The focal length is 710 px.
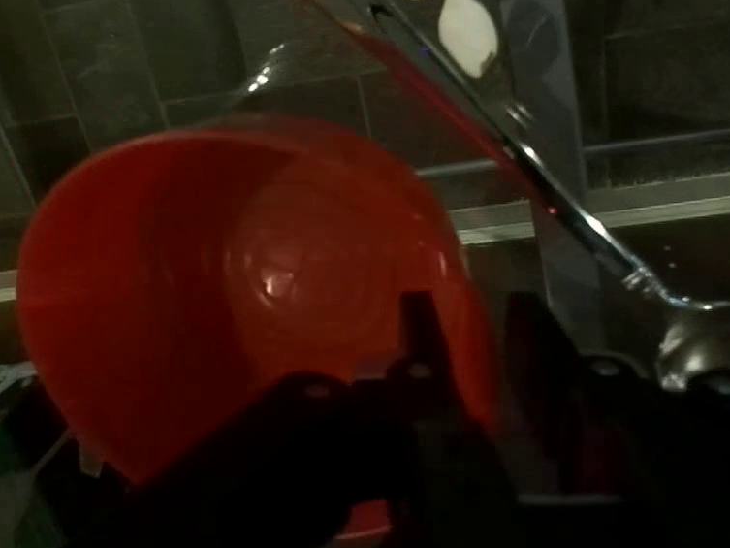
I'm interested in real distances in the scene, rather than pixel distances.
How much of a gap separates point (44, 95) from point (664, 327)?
111.5 centimetres

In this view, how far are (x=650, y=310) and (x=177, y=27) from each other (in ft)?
3.08

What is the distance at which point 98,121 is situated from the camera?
1.09 m

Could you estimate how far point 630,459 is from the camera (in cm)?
9.7

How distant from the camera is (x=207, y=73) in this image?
1.01 m

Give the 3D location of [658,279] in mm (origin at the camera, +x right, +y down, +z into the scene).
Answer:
(75, 1, 186)

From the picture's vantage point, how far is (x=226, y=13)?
3.158 ft

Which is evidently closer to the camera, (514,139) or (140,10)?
(514,139)

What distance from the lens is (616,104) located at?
906 millimetres

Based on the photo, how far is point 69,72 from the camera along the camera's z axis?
106.4cm

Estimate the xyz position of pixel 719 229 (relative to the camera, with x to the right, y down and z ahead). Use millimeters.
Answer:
(430, -55, 877)

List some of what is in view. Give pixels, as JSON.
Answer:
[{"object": "bowl", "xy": [204, 271]}]

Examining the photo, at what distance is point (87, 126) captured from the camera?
3.614ft

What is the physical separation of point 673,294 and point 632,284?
1.2 centimetres

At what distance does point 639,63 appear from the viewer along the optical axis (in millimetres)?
875

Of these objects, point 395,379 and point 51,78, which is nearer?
point 395,379

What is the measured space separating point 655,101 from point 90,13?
78.4 cm

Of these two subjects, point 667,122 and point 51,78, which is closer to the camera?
point 667,122
